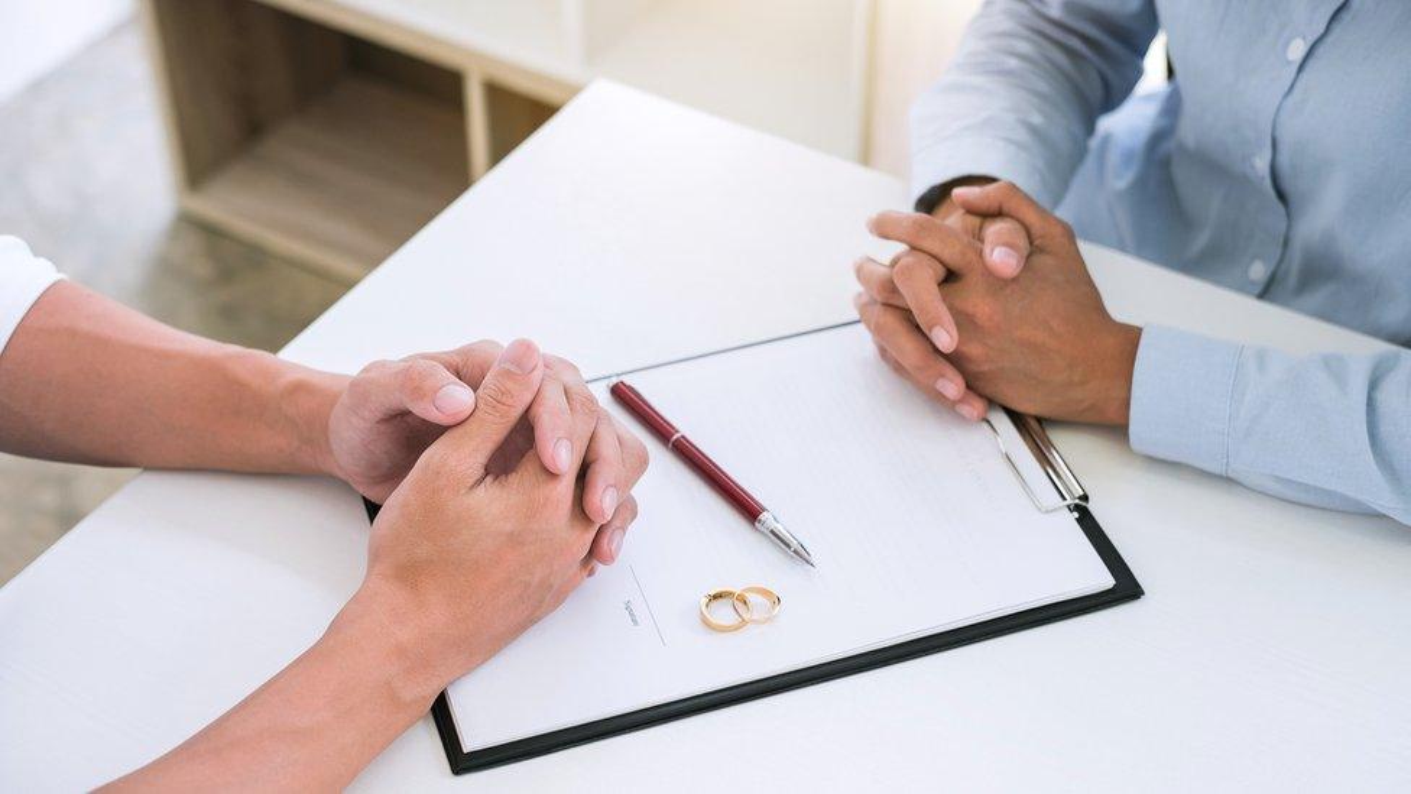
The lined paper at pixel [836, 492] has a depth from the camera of 90.6 centimetres.
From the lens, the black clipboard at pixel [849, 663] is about 84.5 centimetres away.
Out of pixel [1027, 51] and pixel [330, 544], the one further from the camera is pixel [1027, 51].
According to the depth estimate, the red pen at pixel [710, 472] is 90.3 centimetres from the camera.
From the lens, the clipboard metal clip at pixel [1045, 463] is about 92.9 centimetres away.
